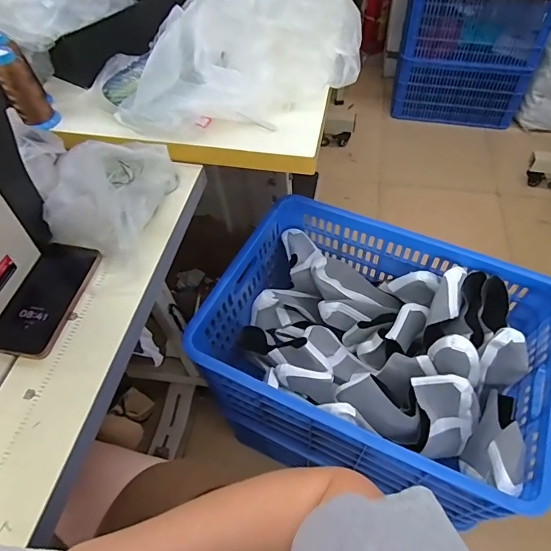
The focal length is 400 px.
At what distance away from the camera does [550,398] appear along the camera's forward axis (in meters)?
0.598

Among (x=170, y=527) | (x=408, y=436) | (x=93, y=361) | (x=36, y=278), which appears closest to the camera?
(x=170, y=527)

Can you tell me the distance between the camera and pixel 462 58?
1653mm

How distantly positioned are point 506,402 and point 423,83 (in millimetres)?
1577

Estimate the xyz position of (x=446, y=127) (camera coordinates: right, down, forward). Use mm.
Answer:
(800, -687, 1796)

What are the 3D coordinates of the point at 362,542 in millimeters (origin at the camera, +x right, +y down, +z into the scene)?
(52, 154, 236)

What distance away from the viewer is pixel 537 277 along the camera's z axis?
0.714 m

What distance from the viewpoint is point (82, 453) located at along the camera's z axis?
456 mm

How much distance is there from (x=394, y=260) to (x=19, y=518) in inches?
28.14

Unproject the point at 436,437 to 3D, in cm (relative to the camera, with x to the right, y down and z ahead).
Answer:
(30.0, 29.7, 73.2)

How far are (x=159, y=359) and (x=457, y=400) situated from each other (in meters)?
0.551

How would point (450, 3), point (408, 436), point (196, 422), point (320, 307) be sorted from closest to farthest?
point (408, 436), point (320, 307), point (196, 422), point (450, 3)

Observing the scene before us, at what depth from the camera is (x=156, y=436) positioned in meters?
1.129

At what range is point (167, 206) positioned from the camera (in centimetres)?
62.4

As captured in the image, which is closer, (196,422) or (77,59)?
(77,59)

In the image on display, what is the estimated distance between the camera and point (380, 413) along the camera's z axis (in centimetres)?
72.6

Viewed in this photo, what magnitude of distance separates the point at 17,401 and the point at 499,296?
2.490 ft

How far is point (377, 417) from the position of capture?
73.0 cm

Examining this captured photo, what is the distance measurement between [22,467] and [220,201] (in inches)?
31.50

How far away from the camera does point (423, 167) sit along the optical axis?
1742 mm

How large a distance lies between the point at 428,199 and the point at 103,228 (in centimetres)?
147.8

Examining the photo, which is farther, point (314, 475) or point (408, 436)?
point (408, 436)

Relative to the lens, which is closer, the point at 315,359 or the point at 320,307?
the point at 315,359
